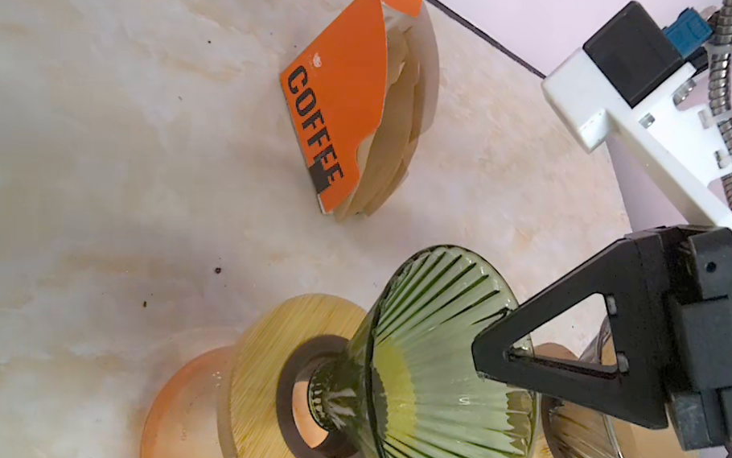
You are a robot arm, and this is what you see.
### Find the distance between the surface at (322, 230) and the surface at (208, 53). Reply in plain English.
A straight line from the surface at (322, 230) to the surface at (208, 53) would be 0.141 m long.

### Find which of the surface at (578, 438) and the surface at (701, 211) lies farther from the camera. Reply in plain English.
Measured from the camera, the farther of the surface at (578, 438) and the surface at (701, 211) is the surface at (578, 438).

### Say the depth of the surface at (322, 230). Reply in plain English.
The image puts the surface at (322, 230) at a depth of 0.418 m.

### Please tell me the depth of the surface at (642, 337) as seen from the camera. Reply in plain English.
The surface at (642, 337) sits 0.182 m from the camera.

### How far from the camera would you say the surface at (315, 364) is? Reply in plain English.
The image puts the surface at (315, 364) at a depth of 0.252 m.

